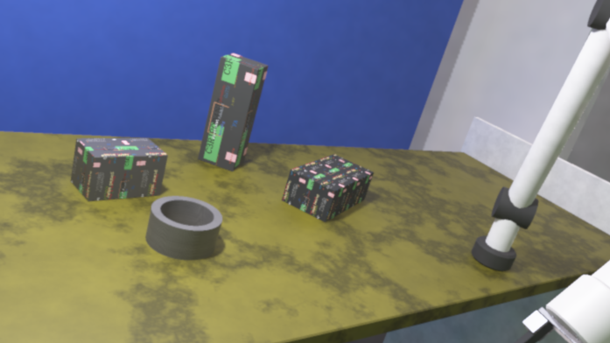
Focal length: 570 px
What is the Euclidean distance between the surface at (101, 199) and the box at (326, 186) (m)?
Going straight from the surface at (101, 199) to the box at (326, 186) covers 0.373 m.
So how far away from us is the box at (326, 186) in this picture (m)?
The distance between the lens and the box at (326, 186) is 1.013 m.
Report the point-to-point distance between the surface at (313, 199) and the surface at (66, 142). (Unit: m)
The 3D distance between the surface at (313, 199) and the surface at (66, 142) comes to 0.455 m.
Looking at this photo, what's the depth of the surface at (347, 191) (m)?
From the look of it, the surface at (347, 191) is 1.062 m from the camera.
If I'm looking through this camera, how far away is the surface at (66, 142) (m)?
The scene depth at the surface at (66, 142) is 1.043 m.
Checking: how far is the surface at (357, 178) from my camera right now (m)?
The depth of the surface at (357, 178) is 1.095 m.
Is the surface at (293, 172) nearer than 3 m to the camera or not? Yes or no?
Yes.
Checking: how far is the surface at (326, 171) from my camera right now (m)?
The range from the camera to the surface at (326, 171) is 1.083 m.
